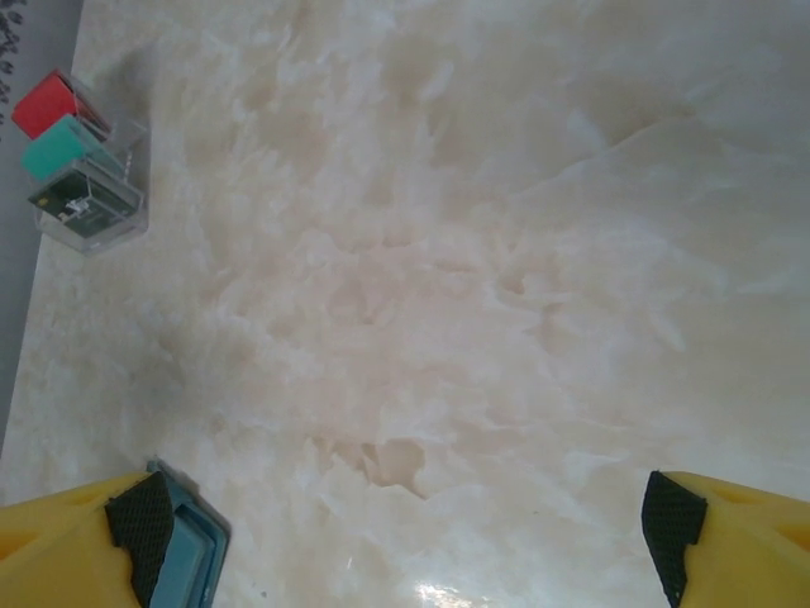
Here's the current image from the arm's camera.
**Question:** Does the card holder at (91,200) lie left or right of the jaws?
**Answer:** Left

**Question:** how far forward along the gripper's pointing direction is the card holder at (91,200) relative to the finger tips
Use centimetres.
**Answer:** 33.3 cm

